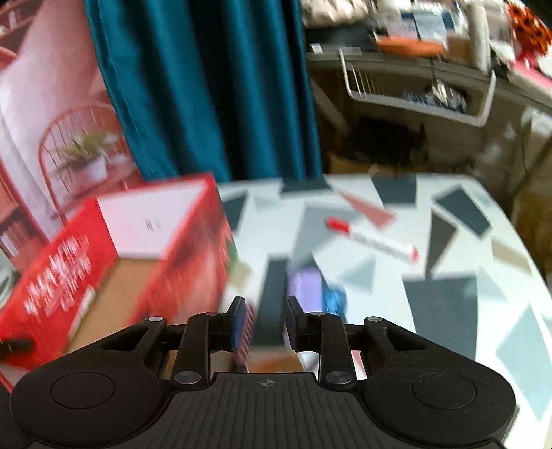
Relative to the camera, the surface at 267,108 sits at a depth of 0.54 meters.
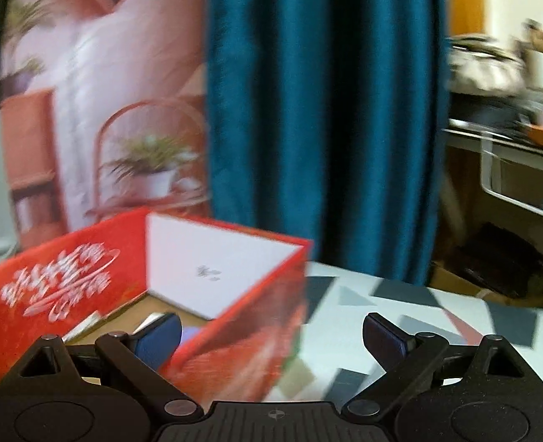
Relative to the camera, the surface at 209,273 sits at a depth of 0.35 meters.
